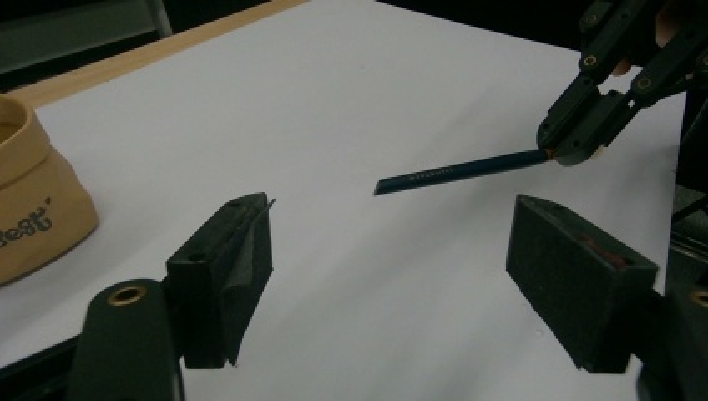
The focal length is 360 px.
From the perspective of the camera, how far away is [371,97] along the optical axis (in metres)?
0.36

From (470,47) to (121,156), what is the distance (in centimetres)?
40.7

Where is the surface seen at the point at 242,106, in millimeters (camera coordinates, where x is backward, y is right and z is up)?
(-345, -105, 90)

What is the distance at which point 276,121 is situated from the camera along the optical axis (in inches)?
12.93

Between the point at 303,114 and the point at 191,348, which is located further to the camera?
the point at 303,114

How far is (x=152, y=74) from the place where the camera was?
38.5 centimetres

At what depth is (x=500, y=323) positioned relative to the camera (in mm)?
197

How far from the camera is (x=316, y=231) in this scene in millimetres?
238

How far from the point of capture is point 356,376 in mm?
175

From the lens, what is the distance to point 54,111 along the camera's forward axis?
1.087 ft

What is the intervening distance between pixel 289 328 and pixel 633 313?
0.16 m

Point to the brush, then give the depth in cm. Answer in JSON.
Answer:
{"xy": [460, 171], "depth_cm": 15.5}

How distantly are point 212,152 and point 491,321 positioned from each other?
238 mm

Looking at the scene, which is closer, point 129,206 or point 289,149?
point 129,206

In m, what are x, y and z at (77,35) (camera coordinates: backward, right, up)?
(-1.373, -1.054, 0.629)

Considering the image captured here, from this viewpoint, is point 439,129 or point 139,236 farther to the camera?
point 439,129

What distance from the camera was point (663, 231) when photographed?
252mm

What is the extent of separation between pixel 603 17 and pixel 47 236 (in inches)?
12.58
